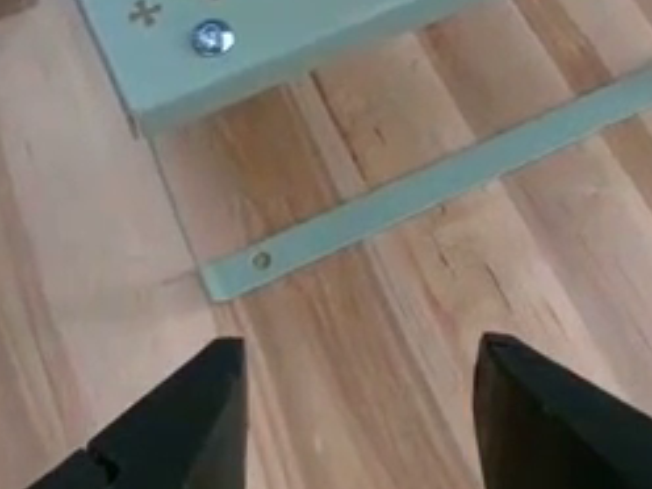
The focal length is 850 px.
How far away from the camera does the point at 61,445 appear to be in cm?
28.7

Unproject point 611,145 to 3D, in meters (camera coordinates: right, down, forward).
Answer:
(0.107, -0.037, 0.328)

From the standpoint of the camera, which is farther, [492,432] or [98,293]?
[98,293]

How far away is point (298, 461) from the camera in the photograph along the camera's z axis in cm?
28.5

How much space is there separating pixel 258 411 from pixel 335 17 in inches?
5.96

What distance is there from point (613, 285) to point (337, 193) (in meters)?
0.104

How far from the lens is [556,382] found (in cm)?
9.1

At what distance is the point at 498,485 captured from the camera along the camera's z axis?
0.096 m

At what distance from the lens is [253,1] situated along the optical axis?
188mm

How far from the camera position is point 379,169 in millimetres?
325

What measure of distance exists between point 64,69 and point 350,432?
0.184 m

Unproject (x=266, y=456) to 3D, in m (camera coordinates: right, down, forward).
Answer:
(-0.020, 0.070, 0.286)

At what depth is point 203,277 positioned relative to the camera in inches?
12.11

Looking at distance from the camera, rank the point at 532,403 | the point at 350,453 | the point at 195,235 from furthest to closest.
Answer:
the point at 195,235 → the point at 350,453 → the point at 532,403

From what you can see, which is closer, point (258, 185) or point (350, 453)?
point (350, 453)

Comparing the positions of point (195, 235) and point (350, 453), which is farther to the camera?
point (195, 235)

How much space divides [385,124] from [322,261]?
0.061m

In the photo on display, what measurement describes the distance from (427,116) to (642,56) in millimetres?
90

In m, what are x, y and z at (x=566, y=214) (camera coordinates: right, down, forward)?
(0.088, -0.011, 0.318)

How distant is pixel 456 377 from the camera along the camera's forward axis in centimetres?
29.6

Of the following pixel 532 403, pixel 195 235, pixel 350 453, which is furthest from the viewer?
pixel 195 235

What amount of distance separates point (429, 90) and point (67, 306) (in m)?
0.160

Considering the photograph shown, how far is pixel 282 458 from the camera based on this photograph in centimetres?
28.6
